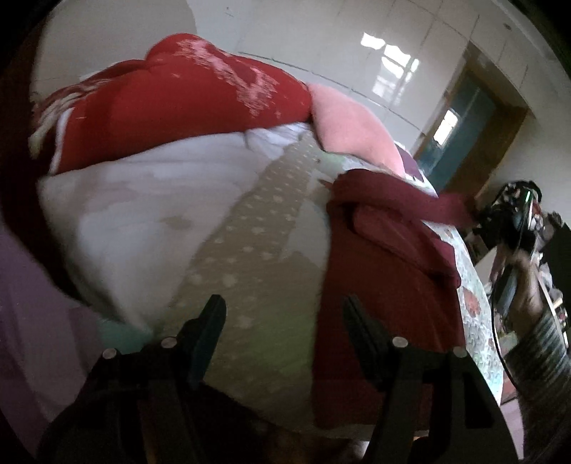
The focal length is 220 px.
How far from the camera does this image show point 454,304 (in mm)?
302

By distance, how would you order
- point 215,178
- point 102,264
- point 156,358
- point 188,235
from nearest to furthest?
point 156,358, point 102,264, point 188,235, point 215,178

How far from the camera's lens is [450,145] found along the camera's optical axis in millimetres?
2349

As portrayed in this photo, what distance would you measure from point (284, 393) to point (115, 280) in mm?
199

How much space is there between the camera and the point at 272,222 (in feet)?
1.040

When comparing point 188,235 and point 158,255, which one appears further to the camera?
point 188,235

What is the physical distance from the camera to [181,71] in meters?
0.293

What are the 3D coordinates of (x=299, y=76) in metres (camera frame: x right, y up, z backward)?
(0.142, 1.615, -1.715)

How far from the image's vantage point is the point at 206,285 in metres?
0.210

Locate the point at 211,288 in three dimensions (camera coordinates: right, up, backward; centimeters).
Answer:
(-7.5, -4.7, -21.0)

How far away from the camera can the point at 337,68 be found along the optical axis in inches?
62.29

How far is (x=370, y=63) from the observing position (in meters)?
1.460

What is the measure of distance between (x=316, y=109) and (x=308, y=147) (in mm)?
232

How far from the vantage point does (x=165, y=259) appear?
8.29 inches

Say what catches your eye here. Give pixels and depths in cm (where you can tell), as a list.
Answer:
- maroon garment (389, 250): 34.6 cm
- red patterned cloth (171, 100): 29.7 cm
- bedspread (475, 321)

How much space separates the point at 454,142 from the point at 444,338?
3454 mm

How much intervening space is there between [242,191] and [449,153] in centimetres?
352.4

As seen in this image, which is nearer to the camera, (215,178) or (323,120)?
(215,178)
